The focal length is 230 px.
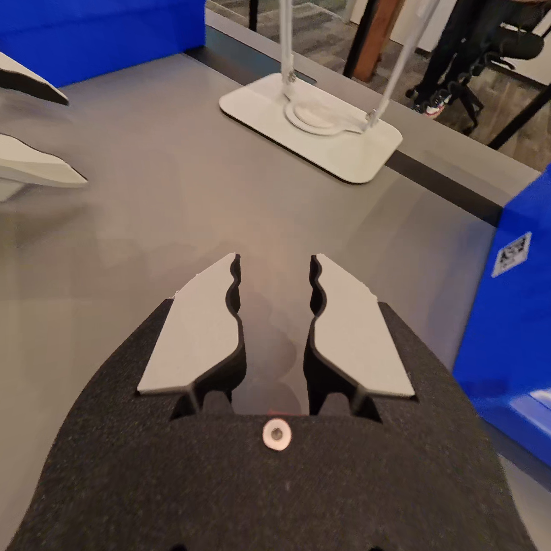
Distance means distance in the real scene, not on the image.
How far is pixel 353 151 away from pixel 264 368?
283 mm

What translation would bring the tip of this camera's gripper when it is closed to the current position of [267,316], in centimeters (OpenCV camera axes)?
(-0.7, 4.2, 3.4)

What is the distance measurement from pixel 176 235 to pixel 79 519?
0.610 feet

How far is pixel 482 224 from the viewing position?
26.8 centimetres

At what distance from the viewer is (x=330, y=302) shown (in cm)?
9.1

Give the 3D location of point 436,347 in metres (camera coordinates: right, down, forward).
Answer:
(0.129, 0.058, 0.185)

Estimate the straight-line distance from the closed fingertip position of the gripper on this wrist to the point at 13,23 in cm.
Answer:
34.3

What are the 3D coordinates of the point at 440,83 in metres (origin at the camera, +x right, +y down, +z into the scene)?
(1.283, -1.498, 1.802)

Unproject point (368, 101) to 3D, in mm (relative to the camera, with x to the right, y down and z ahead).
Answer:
(152, -285, 378)

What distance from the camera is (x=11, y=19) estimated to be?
21.5cm

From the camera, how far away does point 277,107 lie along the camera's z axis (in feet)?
1.045

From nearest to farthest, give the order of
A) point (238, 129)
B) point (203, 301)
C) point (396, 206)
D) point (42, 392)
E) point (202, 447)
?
point (202, 447) < point (203, 301) < point (42, 392) < point (396, 206) < point (238, 129)

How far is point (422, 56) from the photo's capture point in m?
2.741

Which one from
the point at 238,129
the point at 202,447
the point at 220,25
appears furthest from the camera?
the point at 220,25

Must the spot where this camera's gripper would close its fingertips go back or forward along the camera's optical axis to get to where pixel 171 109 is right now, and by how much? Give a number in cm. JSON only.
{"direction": "forward", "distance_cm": 14.5}

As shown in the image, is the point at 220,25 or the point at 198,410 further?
the point at 220,25

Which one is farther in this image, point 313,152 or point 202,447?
point 313,152

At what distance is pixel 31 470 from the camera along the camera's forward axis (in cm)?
11.8

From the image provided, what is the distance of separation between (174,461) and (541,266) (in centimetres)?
23.3

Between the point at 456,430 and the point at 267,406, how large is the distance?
0.379ft

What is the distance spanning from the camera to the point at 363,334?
78 mm

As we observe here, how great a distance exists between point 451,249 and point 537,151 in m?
2.928

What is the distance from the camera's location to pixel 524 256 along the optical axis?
0.599 ft

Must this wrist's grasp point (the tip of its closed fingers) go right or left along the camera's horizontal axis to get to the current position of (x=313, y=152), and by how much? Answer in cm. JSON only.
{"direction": "right", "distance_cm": 4.5}

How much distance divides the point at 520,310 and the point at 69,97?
47.4 cm

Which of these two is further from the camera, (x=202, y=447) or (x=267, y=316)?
(x=267, y=316)

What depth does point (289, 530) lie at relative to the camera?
0.038 metres
